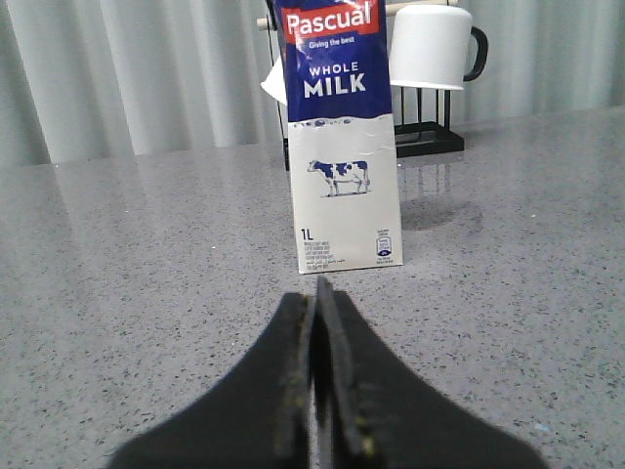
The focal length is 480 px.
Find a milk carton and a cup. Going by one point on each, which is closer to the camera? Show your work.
Milk carton: pixel (333, 39), depth ≈ 27.7 cm
Cup: pixel (431, 33), depth ≈ 52.1 cm
Depths: 27.7 < 52.1
Closer: milk carton
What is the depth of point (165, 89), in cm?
75.4
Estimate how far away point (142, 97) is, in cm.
74.8
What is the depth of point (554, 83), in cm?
76.1
